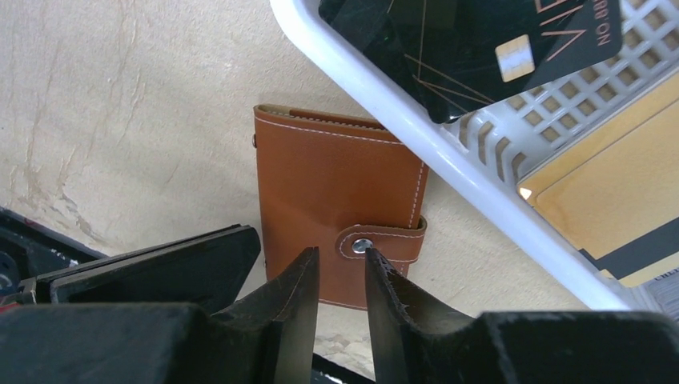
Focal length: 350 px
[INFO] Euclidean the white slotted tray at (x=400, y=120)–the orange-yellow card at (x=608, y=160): 2.6 inches.
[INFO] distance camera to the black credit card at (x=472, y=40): 3.8 inches.
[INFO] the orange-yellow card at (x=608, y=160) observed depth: 4.2 inches.
